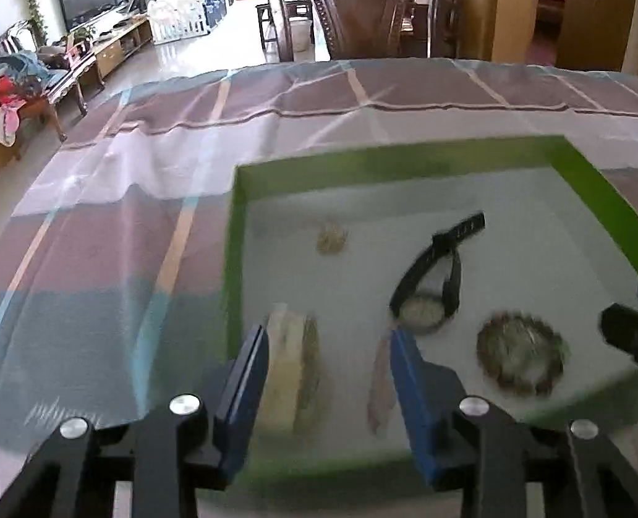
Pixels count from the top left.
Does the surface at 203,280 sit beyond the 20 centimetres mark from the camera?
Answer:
Yes
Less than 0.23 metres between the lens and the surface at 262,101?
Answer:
No
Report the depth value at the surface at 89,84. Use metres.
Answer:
I'd say 2.773 metres.
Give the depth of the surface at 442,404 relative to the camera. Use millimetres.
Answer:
Looks like 82 millimetres.
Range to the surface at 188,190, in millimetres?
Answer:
Close to 369 millimetres.
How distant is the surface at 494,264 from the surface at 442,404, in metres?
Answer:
Roughly 0.214 metres.
